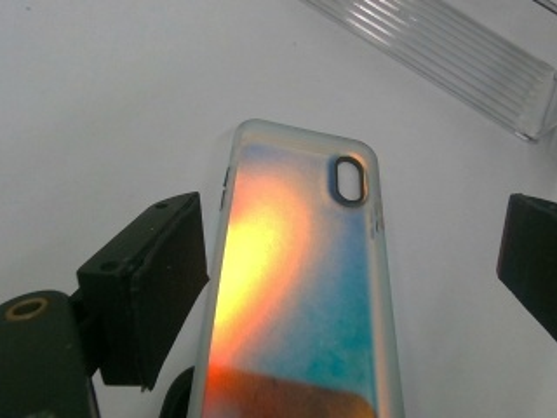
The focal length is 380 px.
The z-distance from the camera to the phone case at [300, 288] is 17 centimeters.
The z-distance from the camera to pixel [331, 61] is 23 centimeters.
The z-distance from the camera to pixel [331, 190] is 19 centimeters.
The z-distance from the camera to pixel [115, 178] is 18 centimeters.
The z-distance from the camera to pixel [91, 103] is 19 centimeters.
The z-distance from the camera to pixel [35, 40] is 20 centimeters.
